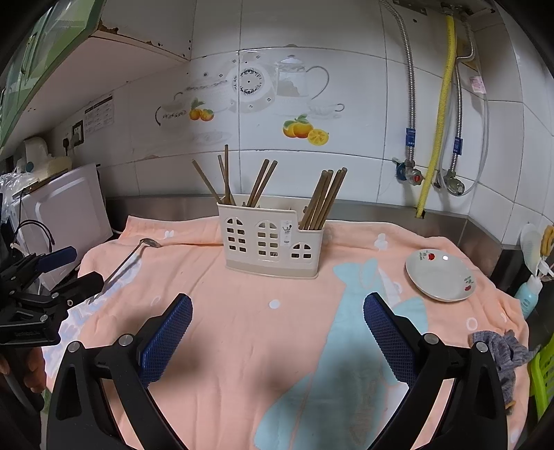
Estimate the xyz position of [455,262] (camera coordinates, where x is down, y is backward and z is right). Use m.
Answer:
(0.064, -0.376, 0.434)

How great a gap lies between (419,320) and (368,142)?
0.377m

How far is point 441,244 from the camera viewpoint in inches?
16.68

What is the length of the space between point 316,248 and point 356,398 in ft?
0.855

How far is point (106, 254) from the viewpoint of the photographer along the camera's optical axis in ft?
1.332

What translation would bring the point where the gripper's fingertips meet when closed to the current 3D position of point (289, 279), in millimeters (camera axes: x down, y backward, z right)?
(49, -282, 25)

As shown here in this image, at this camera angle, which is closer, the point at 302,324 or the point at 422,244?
the point at 302,324

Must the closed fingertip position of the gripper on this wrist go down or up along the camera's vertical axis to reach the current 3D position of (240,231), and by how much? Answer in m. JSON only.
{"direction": "up", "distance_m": 0.044}

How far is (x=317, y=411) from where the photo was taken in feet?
0.609

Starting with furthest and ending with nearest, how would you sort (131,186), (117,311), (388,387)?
(131,186) → (117,311) → (388,387)

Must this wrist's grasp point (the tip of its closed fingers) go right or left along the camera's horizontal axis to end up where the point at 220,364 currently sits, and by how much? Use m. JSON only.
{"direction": "left", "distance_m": 0.077}

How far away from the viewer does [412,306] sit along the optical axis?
1.063 ft

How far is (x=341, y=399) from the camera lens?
19.7 centimetres

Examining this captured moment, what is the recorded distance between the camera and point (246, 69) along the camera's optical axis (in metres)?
0.360

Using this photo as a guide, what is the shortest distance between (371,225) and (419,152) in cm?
22.3

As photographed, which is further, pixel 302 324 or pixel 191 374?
pixel 302 324

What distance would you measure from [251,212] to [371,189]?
0.294 meters

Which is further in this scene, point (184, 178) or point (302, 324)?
point (184, 178)

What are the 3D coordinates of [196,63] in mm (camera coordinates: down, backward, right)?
(-407, -353, -188)

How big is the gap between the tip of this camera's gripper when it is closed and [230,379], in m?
0.188

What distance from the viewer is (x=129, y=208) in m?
0.534

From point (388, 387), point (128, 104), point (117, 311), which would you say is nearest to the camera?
point (388, 387)

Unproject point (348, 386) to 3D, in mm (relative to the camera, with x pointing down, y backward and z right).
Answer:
(194, -213, 93)

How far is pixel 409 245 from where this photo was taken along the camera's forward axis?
0.451 metres

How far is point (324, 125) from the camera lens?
1.332 feet

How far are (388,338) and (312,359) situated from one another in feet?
0.706

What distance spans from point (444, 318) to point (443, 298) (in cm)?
4.2
